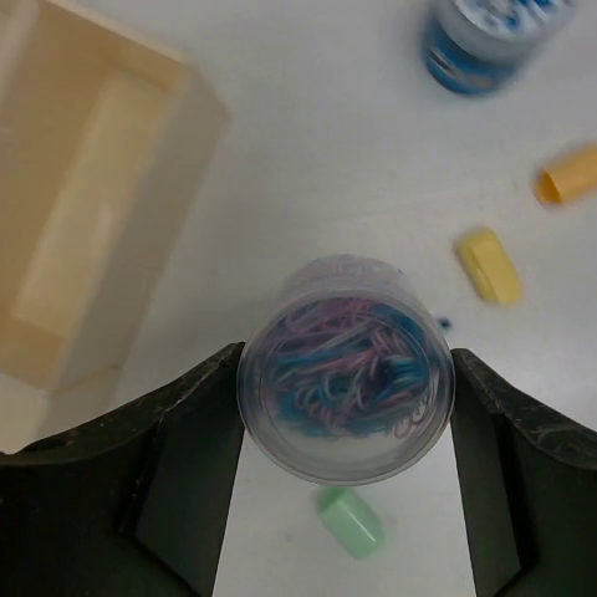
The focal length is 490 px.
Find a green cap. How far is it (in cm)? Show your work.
Pixel: (347, 516)
Opposite edges: (322, 492), (377, 546)
Apparent size = √((377 − 322)² + (546 − 492)²) = 77 px
Real size ≈ 4.6 cm
Distance from the camera = focal length × real size ÷ apparent size = 490 × 4.6 ÷ 77 = 29.3 cm
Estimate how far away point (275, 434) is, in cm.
13.5
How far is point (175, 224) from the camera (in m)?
0.28
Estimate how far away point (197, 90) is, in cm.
23.2
